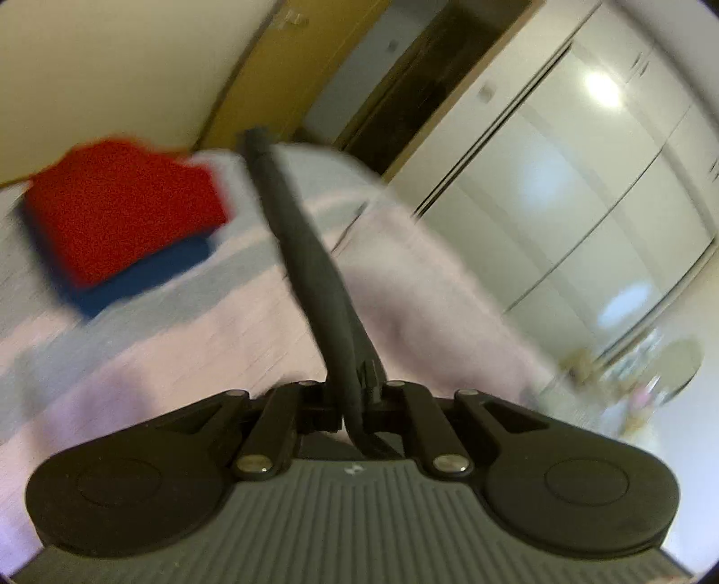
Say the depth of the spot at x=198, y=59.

approx. 115 centimeters

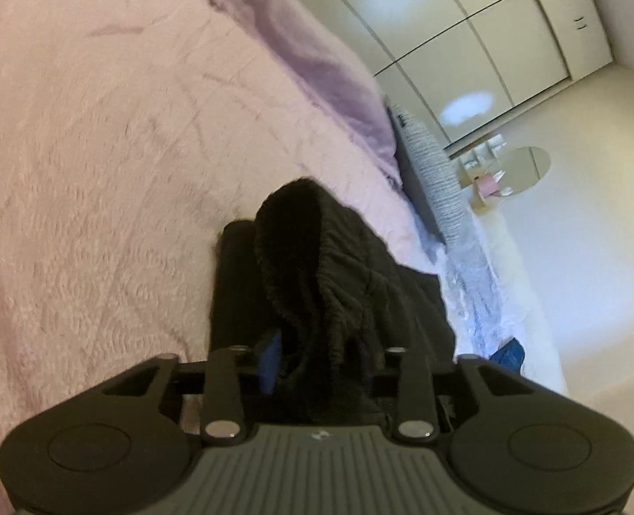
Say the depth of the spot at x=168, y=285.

approx. 17 centimeters

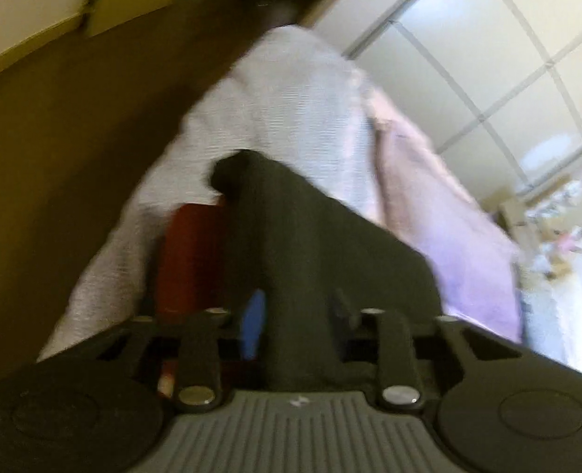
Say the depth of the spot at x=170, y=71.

approx. 136 centimeters

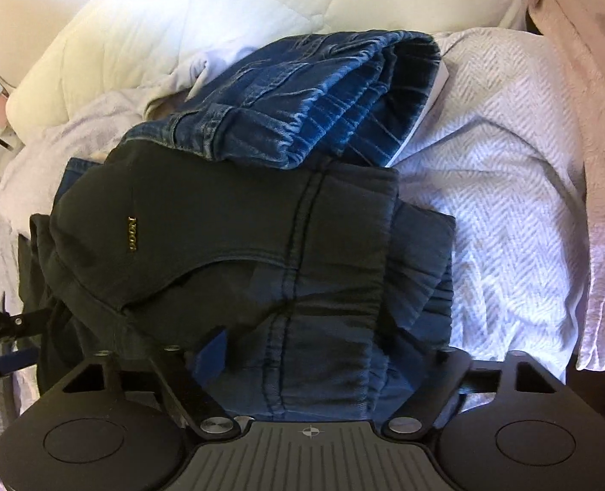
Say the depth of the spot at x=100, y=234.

approx. 19 centimeters

